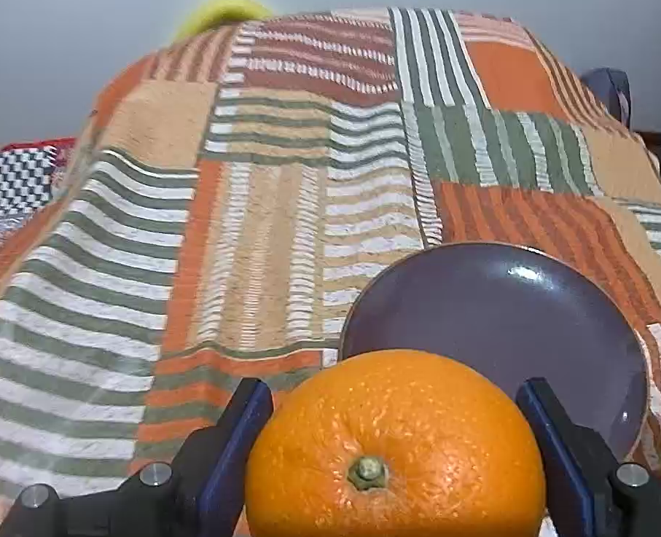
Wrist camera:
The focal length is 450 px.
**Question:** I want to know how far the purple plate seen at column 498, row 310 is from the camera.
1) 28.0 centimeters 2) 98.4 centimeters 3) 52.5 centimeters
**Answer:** 1)

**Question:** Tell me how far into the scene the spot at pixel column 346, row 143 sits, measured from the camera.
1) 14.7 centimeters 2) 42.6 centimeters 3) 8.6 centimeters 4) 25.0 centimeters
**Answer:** 2)

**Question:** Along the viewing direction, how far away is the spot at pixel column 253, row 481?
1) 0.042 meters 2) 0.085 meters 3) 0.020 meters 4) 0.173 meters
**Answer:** 2)

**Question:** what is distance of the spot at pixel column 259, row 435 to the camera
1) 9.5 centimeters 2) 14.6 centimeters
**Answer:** 1)

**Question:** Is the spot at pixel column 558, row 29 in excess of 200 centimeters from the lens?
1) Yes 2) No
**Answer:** 2)

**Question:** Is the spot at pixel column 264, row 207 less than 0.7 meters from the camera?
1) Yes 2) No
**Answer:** 1)

